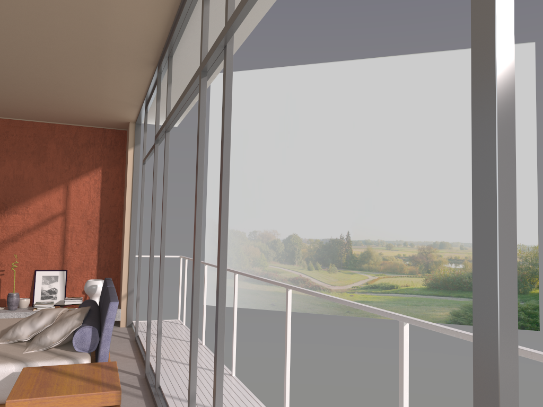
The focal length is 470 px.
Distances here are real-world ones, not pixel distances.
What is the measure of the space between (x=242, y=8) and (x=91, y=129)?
6383 mm

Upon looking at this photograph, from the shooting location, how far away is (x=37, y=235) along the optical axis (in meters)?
7.32

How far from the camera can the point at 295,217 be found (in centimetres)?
2398

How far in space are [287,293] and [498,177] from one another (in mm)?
2775

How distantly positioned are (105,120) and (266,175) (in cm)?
1755

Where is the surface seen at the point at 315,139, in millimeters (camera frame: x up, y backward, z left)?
(3251, -23928, -2226)

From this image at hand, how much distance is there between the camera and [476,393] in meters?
0.69

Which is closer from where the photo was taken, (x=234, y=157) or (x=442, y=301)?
(x=442, y=301)

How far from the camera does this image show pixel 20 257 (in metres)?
7.22

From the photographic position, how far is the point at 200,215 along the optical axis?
2678mm

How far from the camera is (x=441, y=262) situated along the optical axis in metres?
21.6

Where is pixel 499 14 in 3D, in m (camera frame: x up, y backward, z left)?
(0.28, -0.69, -0.34)

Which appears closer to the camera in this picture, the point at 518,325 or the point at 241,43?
the point at 241,43

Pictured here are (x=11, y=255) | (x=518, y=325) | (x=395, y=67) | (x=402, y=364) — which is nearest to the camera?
(x=402, y=364)

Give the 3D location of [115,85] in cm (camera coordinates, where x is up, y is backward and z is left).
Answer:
(139, -552, 183)

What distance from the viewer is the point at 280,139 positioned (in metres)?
24.5

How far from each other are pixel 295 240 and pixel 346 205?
3.13 metres

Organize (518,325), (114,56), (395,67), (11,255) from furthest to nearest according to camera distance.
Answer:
1. (395,67)
2. (518,325)
3. (11,255)
4. (114,56)

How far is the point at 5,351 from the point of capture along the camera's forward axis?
334 cm

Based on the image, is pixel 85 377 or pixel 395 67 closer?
pixel 85 377

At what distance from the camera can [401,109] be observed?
22648 millimetres

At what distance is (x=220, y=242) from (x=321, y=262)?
70.3ft

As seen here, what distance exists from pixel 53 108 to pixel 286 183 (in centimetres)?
1804
